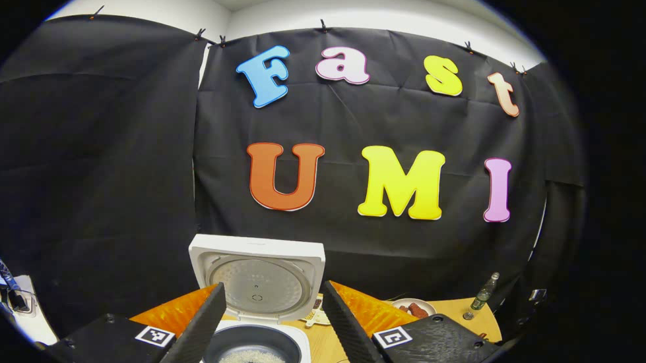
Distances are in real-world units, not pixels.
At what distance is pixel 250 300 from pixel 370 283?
1.837 feet

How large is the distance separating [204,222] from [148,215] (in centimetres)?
27.8

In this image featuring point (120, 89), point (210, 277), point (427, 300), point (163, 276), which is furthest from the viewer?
point (427, 300)

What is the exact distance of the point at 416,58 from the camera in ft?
2.293

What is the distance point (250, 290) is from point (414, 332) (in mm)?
347

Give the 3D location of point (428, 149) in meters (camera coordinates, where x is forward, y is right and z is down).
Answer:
(0.730, 0.410, -0.142)

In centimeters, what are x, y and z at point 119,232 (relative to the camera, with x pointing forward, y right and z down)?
(46.0, -70.5, 20.1)

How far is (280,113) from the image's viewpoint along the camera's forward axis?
31.70 inches

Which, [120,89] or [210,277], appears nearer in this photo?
[210,277]

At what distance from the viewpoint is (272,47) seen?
776 millimetres

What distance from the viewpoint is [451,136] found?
71.4 cm

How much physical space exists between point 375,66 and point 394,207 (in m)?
0.642

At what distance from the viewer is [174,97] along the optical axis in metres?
0.651

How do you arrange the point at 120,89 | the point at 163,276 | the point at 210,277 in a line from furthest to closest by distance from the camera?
the point at 163,276
the point at 120,89
the point at 210,277

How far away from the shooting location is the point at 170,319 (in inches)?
2.53

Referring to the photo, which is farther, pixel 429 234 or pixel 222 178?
pixel 222 178

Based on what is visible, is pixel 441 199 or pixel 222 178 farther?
pixel 222 178

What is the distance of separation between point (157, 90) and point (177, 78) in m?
0.126

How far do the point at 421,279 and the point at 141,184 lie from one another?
1.164 meters

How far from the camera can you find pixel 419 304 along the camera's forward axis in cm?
56.9

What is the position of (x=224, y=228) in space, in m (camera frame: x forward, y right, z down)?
(0.820, -0.422, 0.231)

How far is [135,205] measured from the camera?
1.745 ft

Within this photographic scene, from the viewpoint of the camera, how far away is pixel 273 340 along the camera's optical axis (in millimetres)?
321
